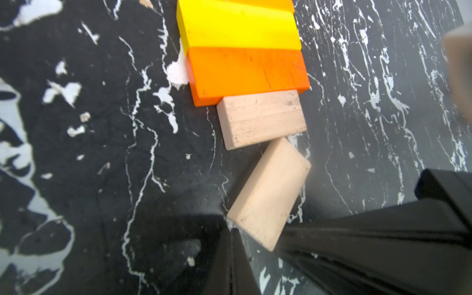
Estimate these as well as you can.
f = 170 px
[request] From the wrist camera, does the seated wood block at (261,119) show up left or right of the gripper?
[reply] Right.
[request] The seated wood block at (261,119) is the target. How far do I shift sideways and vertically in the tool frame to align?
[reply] 1.9 centimetres right, 5.4 centimetres up.
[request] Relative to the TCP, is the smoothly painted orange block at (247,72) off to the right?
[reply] Yes.
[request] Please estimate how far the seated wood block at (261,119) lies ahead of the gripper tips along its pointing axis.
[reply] 3.7 centimetres.
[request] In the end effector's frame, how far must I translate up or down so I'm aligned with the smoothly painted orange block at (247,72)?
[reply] 7.9 centimetres up.
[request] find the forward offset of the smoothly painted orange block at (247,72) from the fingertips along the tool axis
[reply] 4.9 centimetres.
